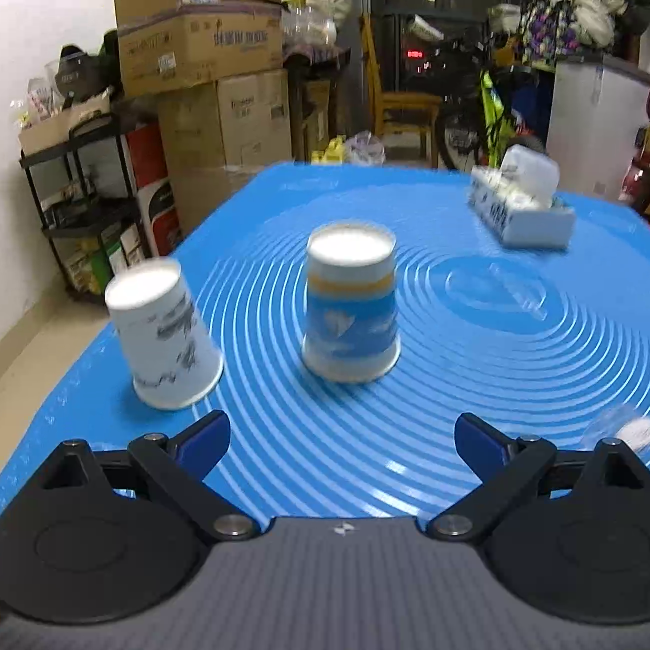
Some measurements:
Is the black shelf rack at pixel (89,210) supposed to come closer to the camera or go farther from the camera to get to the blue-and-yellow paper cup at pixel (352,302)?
closer
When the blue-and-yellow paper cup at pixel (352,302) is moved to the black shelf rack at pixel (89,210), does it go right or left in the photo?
left
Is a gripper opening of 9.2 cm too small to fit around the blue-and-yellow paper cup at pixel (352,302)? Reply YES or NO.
NO.
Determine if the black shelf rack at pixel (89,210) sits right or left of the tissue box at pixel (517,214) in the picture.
left
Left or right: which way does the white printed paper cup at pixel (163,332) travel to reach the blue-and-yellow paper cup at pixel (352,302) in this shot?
right
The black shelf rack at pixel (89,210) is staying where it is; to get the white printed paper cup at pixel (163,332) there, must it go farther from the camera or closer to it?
farther
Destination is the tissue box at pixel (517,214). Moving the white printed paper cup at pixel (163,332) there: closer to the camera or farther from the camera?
farther
